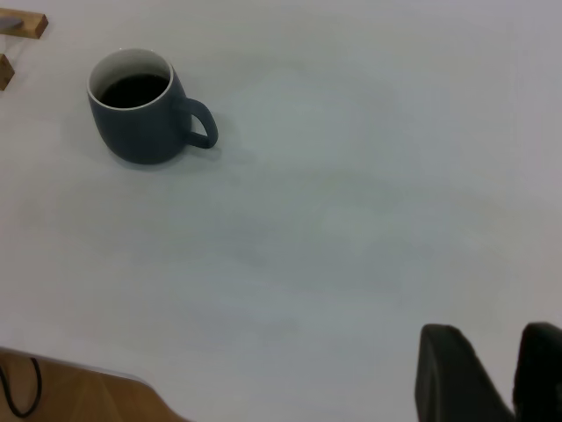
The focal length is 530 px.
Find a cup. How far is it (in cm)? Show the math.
Pixel: (151, 132)
Opposite edges: (133, 49), (166, 160)
Span in pixels = √((166 - 133)² + (160 - 49)²) = 116 px
True span ≈ 11.5 cm
Depth = focal length · true span / span in pixels = 530 · 11.5 / 116 = 52.5 cm
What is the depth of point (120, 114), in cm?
50.7
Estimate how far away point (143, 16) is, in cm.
68.1
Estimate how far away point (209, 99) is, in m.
0.615
